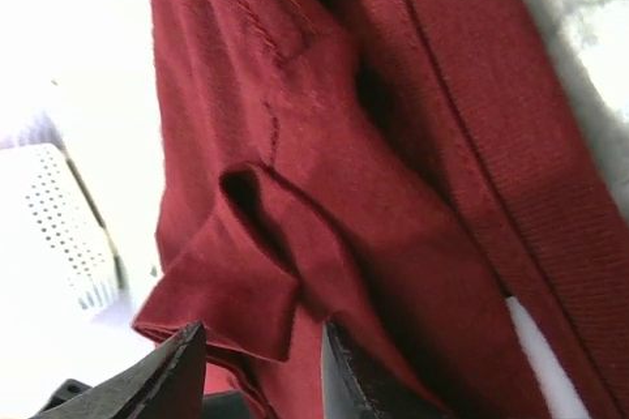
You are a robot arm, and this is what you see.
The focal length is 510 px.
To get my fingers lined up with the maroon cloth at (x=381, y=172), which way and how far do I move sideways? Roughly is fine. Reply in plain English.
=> That's 0.02 metres right.
